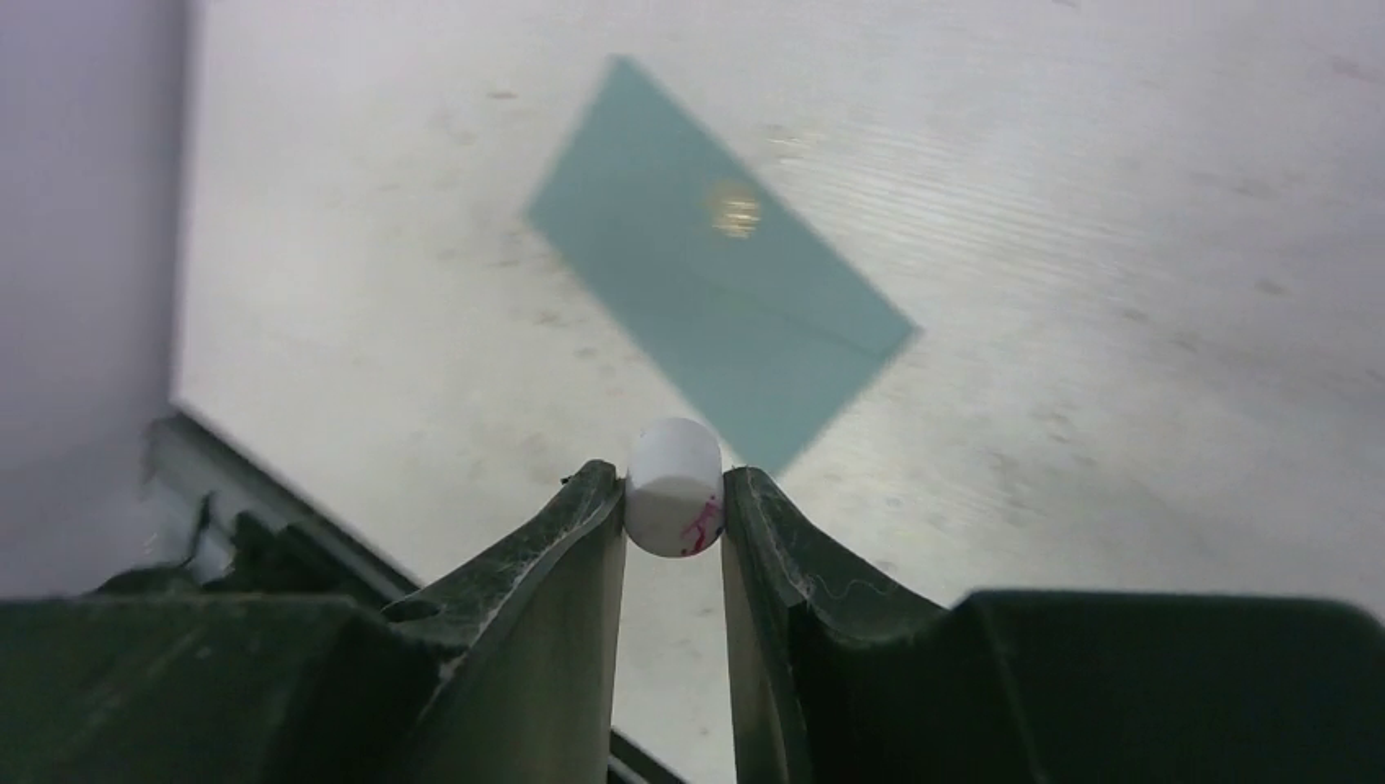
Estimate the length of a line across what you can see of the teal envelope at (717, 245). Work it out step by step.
True size ~ 10.9 cm
Opposite edges: (632, 337), (768, 192)
Size in pixels = sqrt((768 - 632)**2 + (337 - 192)**2) = 199 px
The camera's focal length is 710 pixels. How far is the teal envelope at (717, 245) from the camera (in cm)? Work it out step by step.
Depth = focal length * true size / size in pixels = 710 * 10.9 / 199 = 38.9 cm
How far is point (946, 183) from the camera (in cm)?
30.2
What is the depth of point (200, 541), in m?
0.691
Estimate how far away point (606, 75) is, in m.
0.390
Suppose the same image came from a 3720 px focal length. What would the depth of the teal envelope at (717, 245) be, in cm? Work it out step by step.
Depth = focal length * true size / size in pixels = 3720 * 10.9 / 199 = 203.8 cm
